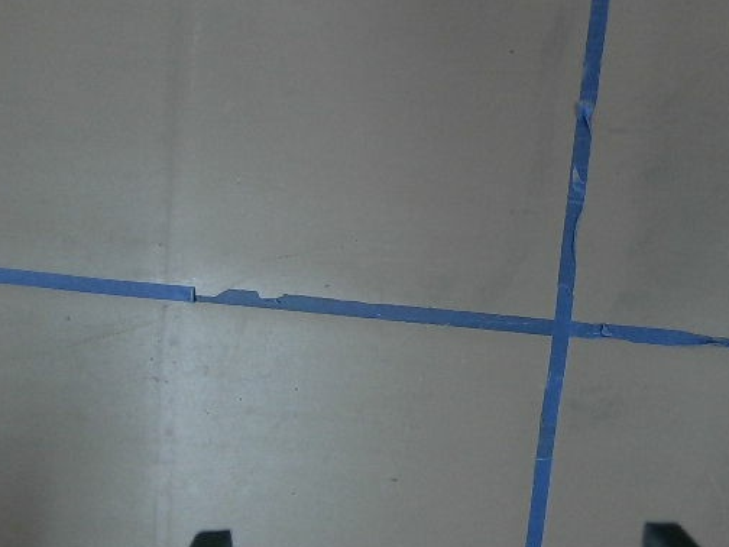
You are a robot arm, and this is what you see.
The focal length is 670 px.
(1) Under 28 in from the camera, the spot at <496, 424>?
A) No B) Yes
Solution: B
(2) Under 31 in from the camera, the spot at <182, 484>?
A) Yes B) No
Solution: A
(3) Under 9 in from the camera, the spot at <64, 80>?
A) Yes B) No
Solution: B
